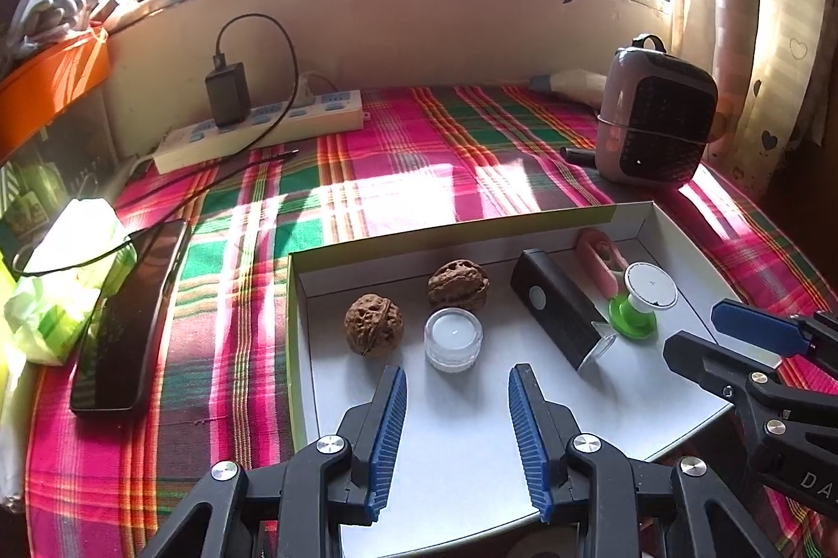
Give me the depth of the green spool at pixel 636,301. [cm]
18.2
From the camera's point of view, is the plaid-covered counter at pixel 433,165 or the black bike light at pixel 559,309 farther away?
plaid-covered counter
If you measured straight from the black bike light at pixel 559,309 to the power strip at pixel 207,145 with a ruler, what would you get (cm)?
38.2
How far away from the viewer does the plaid cloth at pixel 251,412 sit (cm)?
14.6
Range to the shallow white box at pixel 661,412 (cm)?
16.0
camera to the power strip at pixel 207,145 distance pls
[cm]
30.3
